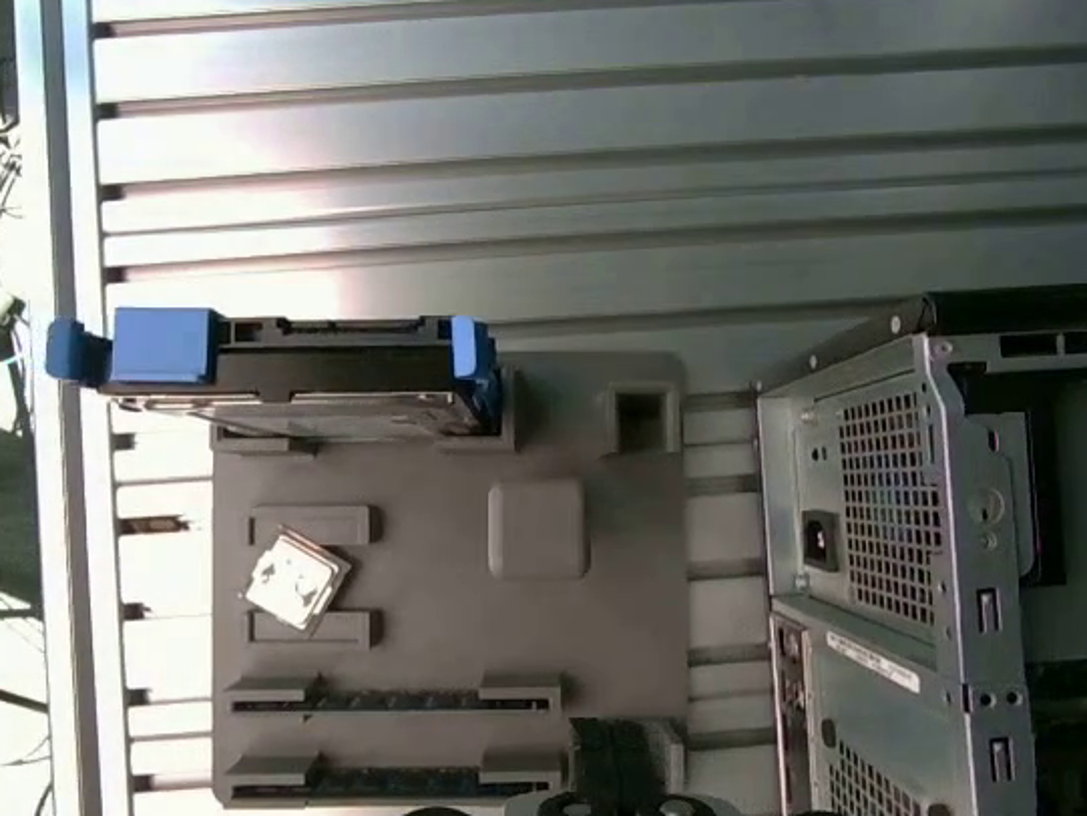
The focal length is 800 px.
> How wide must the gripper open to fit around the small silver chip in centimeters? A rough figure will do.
I'd put it at 4 centimeters.
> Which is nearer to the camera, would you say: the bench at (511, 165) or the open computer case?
That's the open computer case.
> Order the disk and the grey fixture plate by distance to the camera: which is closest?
Closer: the disk
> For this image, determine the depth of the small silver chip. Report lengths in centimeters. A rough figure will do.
Close to 35 centimeters.
